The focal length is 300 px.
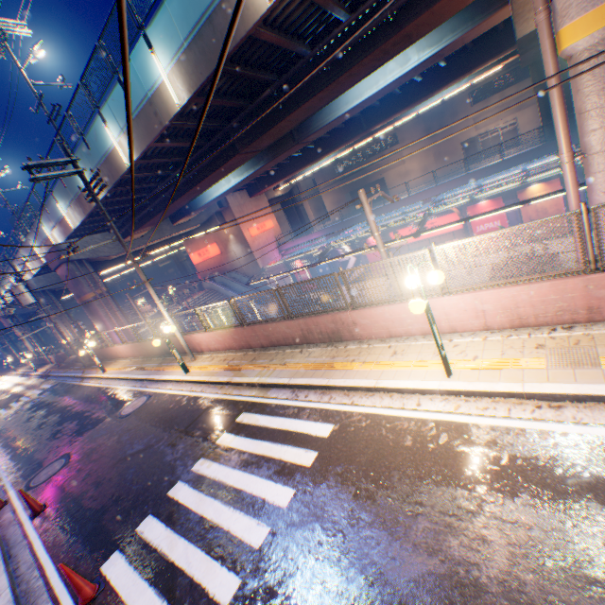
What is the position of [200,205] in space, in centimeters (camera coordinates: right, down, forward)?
(-883, -842, 2630)

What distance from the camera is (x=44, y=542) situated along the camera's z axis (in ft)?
23.2

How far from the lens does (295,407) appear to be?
7734 millimetres

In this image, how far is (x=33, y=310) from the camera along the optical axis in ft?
158

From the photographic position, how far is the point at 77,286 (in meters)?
24.3

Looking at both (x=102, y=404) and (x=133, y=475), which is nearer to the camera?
(x=133, y=475)

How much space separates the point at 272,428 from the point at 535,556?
5.20 meters

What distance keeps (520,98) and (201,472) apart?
49.7 meters

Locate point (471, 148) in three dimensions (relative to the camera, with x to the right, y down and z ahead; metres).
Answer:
(23.71, -21.58, 42.50)

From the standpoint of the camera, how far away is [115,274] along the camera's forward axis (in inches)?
1545

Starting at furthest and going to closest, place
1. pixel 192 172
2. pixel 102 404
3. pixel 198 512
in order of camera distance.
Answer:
pixel 192 172
pixel 102 404
pixel 198 512

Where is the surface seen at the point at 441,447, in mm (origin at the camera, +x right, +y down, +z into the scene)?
(2301, 2395, 4992)

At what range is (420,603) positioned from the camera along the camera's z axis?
3373 millimetres

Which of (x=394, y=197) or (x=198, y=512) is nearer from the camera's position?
(x=198, y=512)

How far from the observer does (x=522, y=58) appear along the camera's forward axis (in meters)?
20.2

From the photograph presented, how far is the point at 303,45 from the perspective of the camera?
1098 cm

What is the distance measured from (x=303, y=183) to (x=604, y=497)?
59.5 metres

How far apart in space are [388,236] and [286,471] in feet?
92.7

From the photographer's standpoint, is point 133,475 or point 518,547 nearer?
point 518,547

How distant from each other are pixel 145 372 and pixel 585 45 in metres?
18.7

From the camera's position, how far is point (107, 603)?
196 inches

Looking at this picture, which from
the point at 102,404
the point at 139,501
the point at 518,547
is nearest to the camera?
the point at 518,547

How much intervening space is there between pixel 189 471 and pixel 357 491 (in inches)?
172
